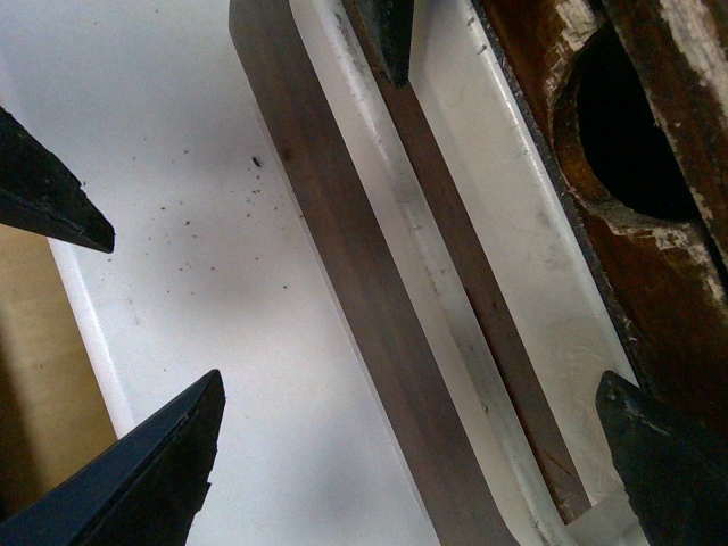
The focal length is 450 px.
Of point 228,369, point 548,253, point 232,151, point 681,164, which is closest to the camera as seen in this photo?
point 681,164

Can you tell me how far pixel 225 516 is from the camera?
221mm

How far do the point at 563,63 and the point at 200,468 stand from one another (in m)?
0.11

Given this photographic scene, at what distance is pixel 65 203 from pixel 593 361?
13.0 cm

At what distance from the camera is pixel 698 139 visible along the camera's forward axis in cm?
8.1

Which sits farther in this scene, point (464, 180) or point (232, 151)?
point (232, 151)

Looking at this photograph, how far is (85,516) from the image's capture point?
61 mm

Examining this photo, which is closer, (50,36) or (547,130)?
(547,130)

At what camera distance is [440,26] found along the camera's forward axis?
0.11 m

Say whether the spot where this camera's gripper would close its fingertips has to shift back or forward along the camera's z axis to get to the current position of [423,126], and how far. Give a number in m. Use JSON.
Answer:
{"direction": "forward", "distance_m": 0.024}

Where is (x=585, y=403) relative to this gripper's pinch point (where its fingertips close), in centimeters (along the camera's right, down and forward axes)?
(4.6, 0.8, 1.0)

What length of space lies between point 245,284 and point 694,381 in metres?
0.21

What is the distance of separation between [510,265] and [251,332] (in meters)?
0.17

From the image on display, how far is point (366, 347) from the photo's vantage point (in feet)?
0.80

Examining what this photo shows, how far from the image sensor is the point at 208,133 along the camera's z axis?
0.26 metres

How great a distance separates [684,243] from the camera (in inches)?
3.40

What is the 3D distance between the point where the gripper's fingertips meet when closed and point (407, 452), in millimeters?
158

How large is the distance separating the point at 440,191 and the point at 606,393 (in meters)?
0.07

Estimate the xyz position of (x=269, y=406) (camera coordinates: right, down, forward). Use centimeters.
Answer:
(-5.1, 6.8, 23.9)

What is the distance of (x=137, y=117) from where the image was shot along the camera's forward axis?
0.25m

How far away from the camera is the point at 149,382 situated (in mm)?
223

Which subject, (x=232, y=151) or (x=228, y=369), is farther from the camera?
(x=232, y=151)

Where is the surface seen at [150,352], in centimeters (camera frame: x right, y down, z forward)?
(-10.7, 3.7, 22.6)

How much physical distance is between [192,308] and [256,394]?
0.184 ft

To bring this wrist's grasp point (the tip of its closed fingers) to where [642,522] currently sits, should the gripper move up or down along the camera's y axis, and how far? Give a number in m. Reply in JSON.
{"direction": "down", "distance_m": 0.025}

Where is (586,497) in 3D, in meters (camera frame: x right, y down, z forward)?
(0.059, 0.058, 0.119)

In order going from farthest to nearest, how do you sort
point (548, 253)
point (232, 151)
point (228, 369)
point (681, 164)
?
1. point (232, 151)
2. point (228, 369)
3. point (548, 253)
4. point (681, 164)
